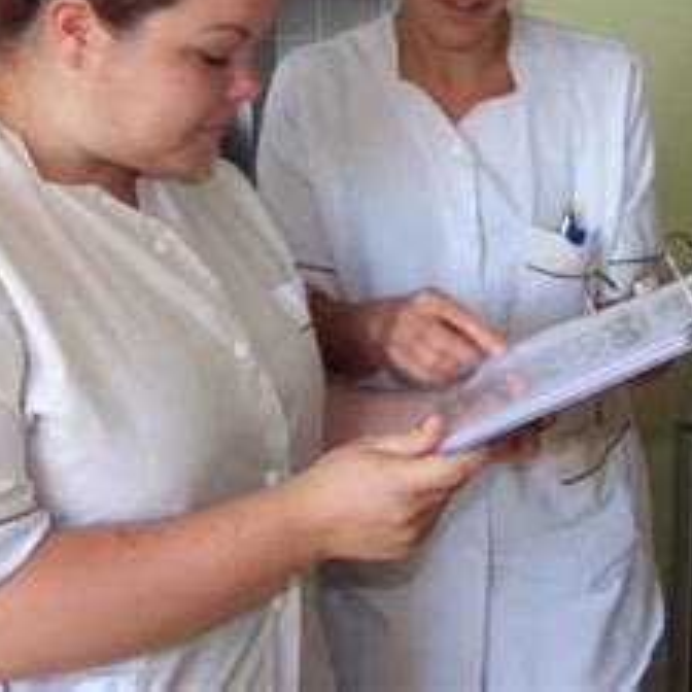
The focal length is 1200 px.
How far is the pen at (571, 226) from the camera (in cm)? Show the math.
Edge pixels: (566, 204), (585, 244)
True size across the line of sight ≈ 4.6 cm
Size in the image = √((585 - 566)² + (244 - 204)²) = 44 px
Distance = focal length × true size / size in the image = 1200 × 4.6 / 44 = 125.5 cm
